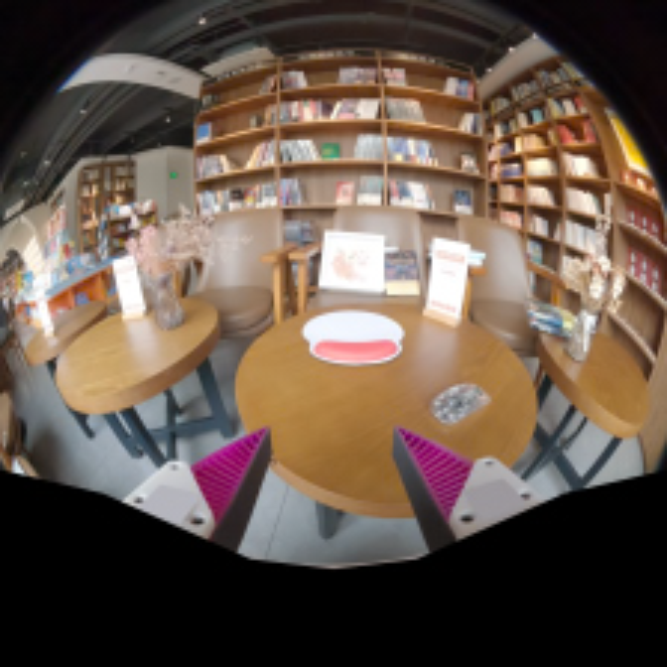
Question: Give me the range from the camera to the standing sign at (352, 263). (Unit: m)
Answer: Approximately 1.206 m

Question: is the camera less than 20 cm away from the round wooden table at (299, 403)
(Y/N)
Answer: N

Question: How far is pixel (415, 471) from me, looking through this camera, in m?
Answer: Approximately 0.105 m

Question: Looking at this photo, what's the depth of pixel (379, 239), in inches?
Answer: Approximately 46.8 in

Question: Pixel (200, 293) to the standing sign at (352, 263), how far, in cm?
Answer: Approximately 79.9 cm

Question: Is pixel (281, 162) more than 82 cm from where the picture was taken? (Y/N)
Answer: Y

